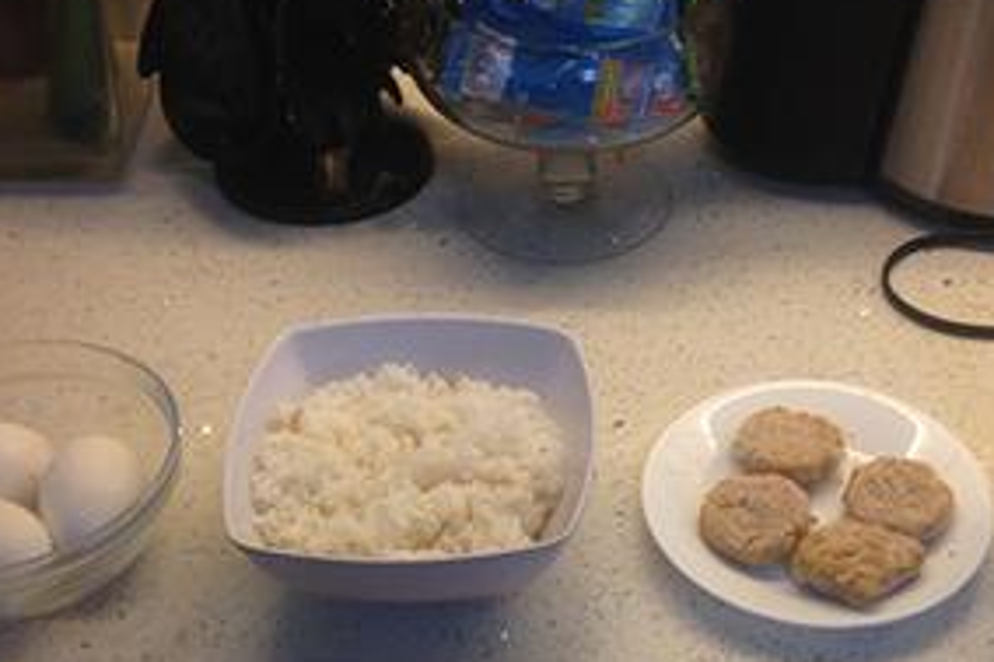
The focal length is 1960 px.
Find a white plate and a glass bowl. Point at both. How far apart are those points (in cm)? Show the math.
White plate: at (866, 439), depth ≈ 85.6 cm
Glass bowl: at (12, 397), depth ≈ 86.6 cm
Difference in the image plane ≈ 37.7 cm
Depth difference = 86.6 - 85.6 = 1.0 cm
Distance = √(difference in the image plane² + depth difference²) = √(37.7² + 1.0²) = 37.7 cm
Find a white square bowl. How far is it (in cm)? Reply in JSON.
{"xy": [439, 355], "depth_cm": 84.2}
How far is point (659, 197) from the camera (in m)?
1.017
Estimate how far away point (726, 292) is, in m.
0.951
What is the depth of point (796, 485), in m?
0.826
